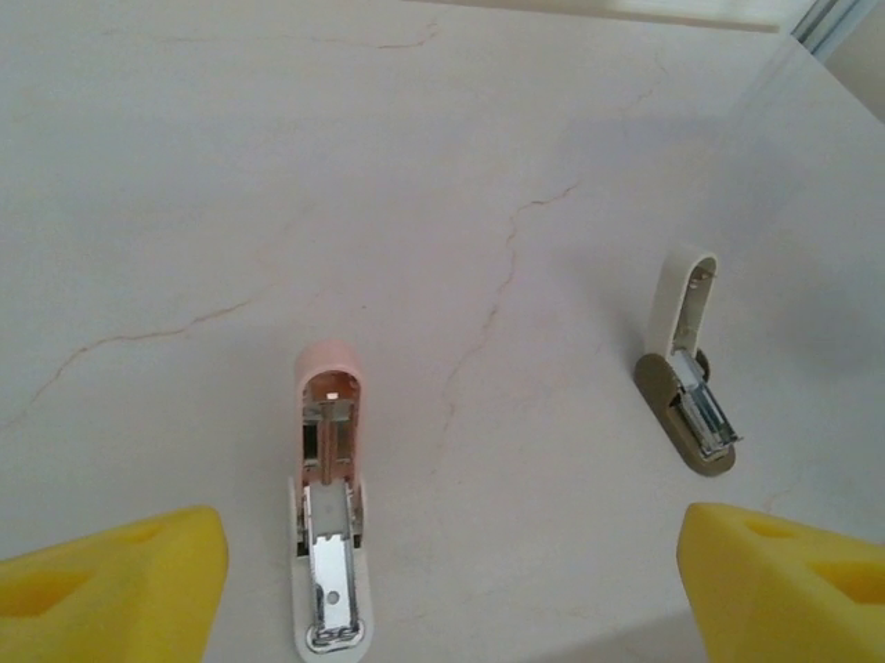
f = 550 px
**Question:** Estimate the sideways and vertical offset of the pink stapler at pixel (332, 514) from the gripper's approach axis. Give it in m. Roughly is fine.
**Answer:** left 0.04 meters, then down 0.07 meters

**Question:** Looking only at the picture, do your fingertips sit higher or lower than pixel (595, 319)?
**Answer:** lower

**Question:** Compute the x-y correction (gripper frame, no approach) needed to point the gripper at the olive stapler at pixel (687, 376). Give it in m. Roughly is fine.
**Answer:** right 0.12 meters, then down 0.06 meters

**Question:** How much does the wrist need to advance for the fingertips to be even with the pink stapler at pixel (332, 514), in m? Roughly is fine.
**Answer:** 0.08 meters

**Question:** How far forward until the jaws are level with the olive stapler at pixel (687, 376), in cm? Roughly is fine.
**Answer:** 16 centimeters

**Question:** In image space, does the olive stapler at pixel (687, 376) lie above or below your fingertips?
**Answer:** above

